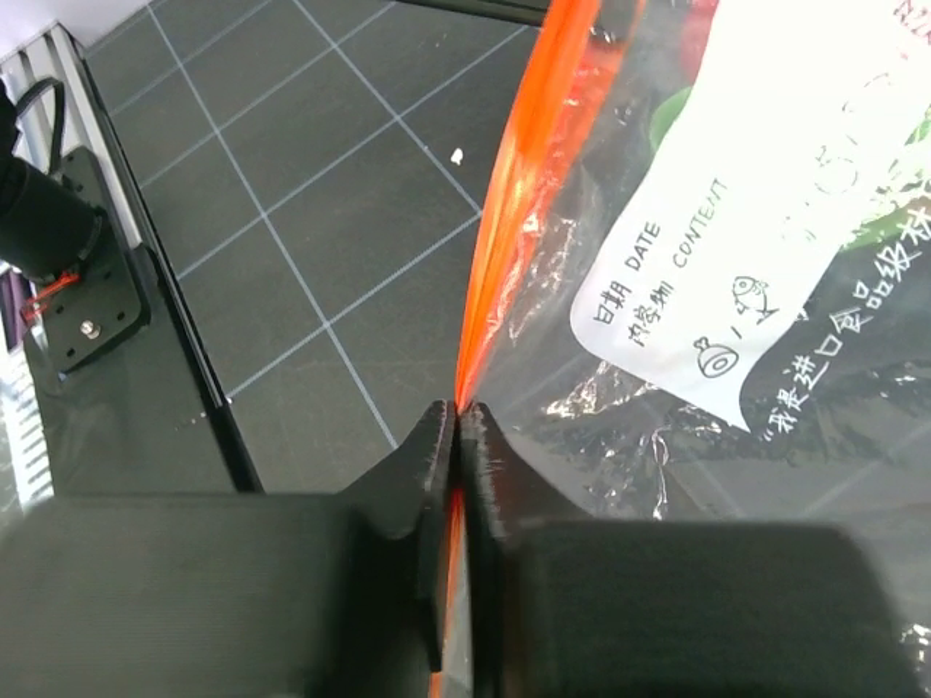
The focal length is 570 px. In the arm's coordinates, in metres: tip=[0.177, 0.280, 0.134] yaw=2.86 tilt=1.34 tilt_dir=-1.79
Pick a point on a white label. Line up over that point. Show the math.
White label: at (809, 98)
Spot straight below the gripper: (538, 502)
Offset right in the image: about 0.098 m
Offset up in the image: about 0.072 m
Image right, in the arm's axes = (cos(yaw), sin(yaw)) = (cos(2.86), sin(2.86)) = (-0.961, 0.278)
Image up, in the arm's axes = (-sin(yaw), cos(yaw)) = (-0.278, -0.961)
Move = offset right * image right + offset up * image up = 0.098 * (-0.961, 0.278) + 0.072 * (-0.278, -0.961) = (-0.114, -0.042) m
Target = tip + move = (0.177, 0.280) + (-0.114, -0.042) = (0.063, 0.238) m
Length of the move = sqrt((-0.114)^2 + (-0.042)^2) = 0.121 m
Lined up before moving (within 0.02 m)? 0.121 >= 0.02, so no
